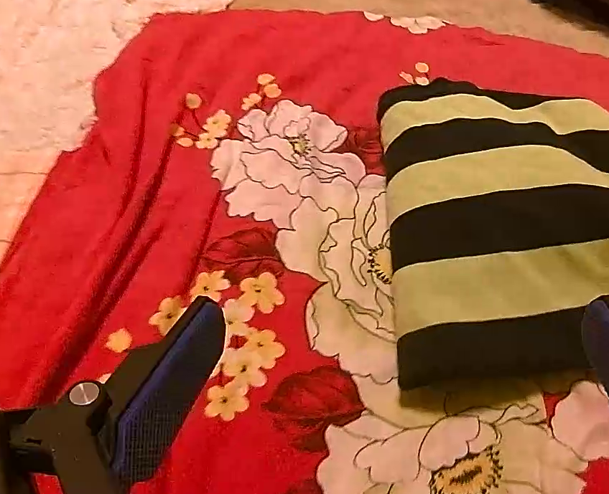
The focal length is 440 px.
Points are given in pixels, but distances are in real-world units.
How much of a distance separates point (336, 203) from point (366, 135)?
0.09 meters

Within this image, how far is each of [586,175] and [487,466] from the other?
20.4 centimetres

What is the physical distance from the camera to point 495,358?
0.739 ft

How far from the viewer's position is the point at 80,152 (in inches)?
14.34

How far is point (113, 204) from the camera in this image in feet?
1.07

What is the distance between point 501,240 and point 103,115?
0.36 meters

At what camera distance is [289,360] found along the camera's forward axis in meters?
0.26

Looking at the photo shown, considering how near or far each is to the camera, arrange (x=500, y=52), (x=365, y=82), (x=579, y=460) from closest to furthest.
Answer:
(x=579, y=460)
(x=365, y=82)
(x=500, y=52)

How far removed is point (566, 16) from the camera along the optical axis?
0.64m

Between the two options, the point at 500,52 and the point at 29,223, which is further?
the point at 500,52

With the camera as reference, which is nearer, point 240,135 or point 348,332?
point 348,332

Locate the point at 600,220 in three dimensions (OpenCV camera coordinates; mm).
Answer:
(187, -12, 237)

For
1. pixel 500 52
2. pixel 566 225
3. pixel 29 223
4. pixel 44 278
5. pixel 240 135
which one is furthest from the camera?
pixel 500 52

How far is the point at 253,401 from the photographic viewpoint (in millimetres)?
247

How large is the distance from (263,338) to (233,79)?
0.28 metres

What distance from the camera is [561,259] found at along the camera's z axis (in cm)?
23.9

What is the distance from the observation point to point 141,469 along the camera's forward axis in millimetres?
77

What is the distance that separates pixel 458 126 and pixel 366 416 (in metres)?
0.22

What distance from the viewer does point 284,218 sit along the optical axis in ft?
1.09

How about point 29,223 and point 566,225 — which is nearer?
point 566,225

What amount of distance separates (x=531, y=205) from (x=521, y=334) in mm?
84

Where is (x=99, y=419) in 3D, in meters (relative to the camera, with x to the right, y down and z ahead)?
(-0.042, 0.035, 0.076)

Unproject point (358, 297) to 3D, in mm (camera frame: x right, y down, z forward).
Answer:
(35, 34, 291)
